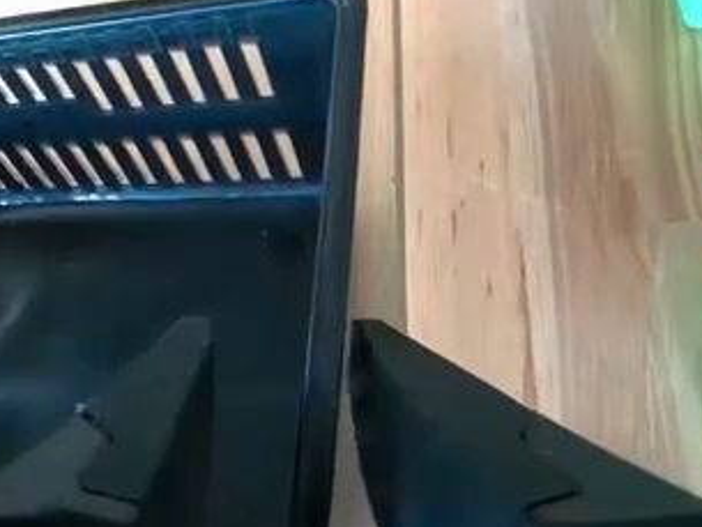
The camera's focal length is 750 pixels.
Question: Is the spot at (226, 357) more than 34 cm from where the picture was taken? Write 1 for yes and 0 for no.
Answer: 0

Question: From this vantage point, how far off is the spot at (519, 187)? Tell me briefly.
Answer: It's about 32.1 cm away.

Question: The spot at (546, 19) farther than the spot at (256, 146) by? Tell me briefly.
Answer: 19.8 cm, approximately.

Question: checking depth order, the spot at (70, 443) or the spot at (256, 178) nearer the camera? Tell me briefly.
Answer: The closer one is the spot at (70, 443).

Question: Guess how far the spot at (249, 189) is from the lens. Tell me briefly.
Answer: Around 16.5 cm.

